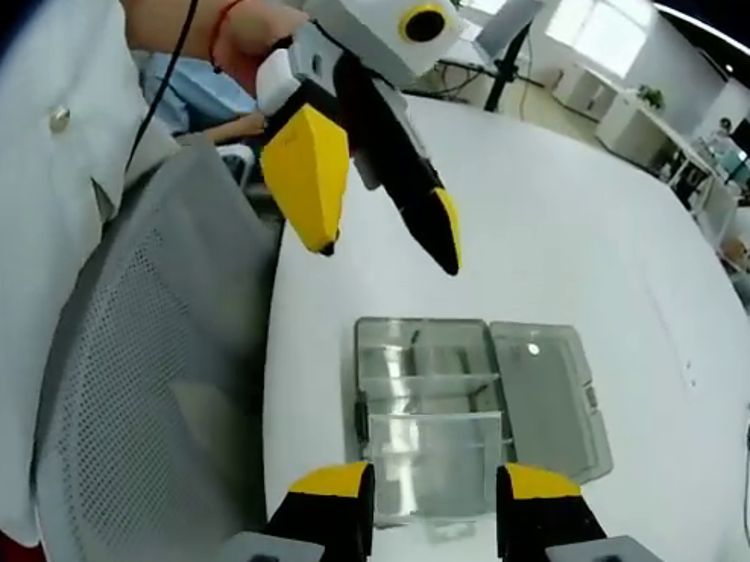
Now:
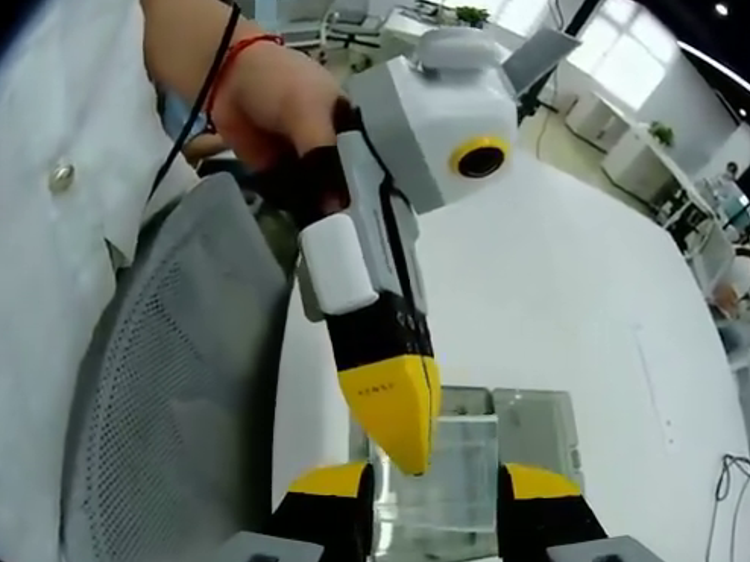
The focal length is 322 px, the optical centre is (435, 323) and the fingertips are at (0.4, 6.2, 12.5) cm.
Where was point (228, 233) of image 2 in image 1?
[211, 194]
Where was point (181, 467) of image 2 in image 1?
[167, 430]
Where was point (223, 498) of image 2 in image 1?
[215, 471]
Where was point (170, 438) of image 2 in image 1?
[158, 400]
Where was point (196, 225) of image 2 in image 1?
[179, 182]
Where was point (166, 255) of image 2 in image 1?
[151, 212]
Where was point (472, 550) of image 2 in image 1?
[482, 504]
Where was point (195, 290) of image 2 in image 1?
[180, 250]
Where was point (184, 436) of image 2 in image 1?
[171, 398]
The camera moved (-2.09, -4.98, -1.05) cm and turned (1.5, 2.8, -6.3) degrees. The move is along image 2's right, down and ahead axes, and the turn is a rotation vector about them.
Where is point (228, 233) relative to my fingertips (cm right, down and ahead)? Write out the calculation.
In image 1: (211, 194)
Lens distortion: too large to triangulate
Estimated depth ≈ 21.8 cm
Right of the camera ≈ -17.0 cm
Down from the camera ≈ -7.4 cm
Offset = (right, down, depth) − fingertips = (-17.0, -7.4, 21.8) − (0.4, 6.2, 12.5) = (-17.4, -13.6, 9.3) cm
Between the fingers? no
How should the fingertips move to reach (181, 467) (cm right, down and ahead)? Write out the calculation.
In image 1: (167, 430)
Lens distortion: too large to triangulate
Estimated depth ≈ 16.1 cm
Right of the camera ≈ -18.4 cm
Down from the camera ≈ 10.5 cm
Offset = (right, down, depth) − fingertips = (-18.4, 10.5, 16.1) − (0.4, 6.2, 12.5) = (-18.8, 4.3, 3.6) cm
Between the fingers? no
